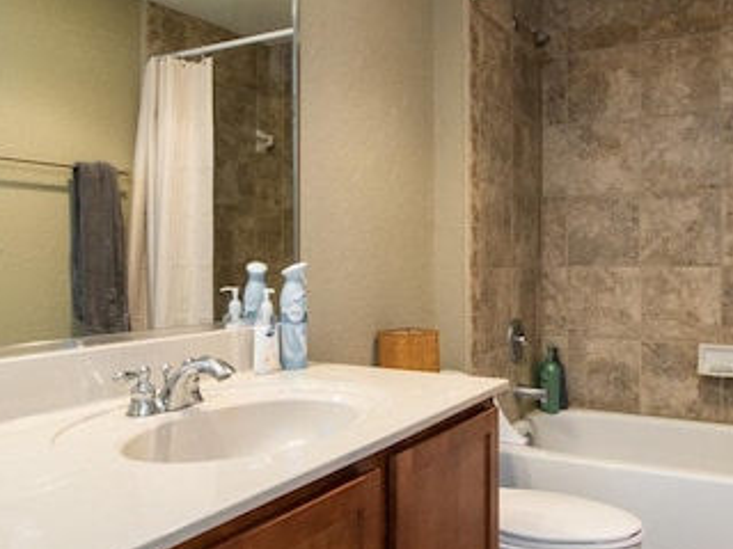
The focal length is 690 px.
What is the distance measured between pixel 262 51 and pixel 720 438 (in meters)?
2.28

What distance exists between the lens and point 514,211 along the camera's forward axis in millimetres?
2855

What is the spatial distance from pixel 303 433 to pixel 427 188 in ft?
4.12

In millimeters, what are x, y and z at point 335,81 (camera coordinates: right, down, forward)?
(-83, -561, 2014)

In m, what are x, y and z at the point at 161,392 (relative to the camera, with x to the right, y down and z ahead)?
(-0.37, 0.22, 1.32)

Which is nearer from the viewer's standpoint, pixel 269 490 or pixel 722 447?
pixel 269 490

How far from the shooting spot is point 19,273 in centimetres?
126

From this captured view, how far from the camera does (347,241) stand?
81.5 inches

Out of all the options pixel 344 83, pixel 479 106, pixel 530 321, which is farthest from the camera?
pixel 530 321

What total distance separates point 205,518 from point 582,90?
9.07ft

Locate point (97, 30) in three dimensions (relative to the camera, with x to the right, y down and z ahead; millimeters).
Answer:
(-515, -473, 1383)

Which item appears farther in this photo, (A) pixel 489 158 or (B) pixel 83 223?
(A) pixel 489 158

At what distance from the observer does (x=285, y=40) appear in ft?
6.02

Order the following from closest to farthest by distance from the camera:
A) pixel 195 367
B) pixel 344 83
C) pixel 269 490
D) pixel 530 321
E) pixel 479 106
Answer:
1. pixel 269 490
2. pixel 195 367
3. pixel 344 83
4. pixel 479 106
5. pixel 530 321

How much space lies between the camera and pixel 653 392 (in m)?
2.91

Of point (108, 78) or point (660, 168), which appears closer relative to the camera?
point (108, 78)

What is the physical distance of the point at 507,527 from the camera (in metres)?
1.79

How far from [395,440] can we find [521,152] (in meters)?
2.03

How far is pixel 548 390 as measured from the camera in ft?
9.75

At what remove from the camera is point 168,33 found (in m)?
1.53

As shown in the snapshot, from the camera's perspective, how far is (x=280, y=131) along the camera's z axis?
6.03 feet

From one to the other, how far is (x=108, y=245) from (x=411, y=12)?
1458mm

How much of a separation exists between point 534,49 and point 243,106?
1.77m
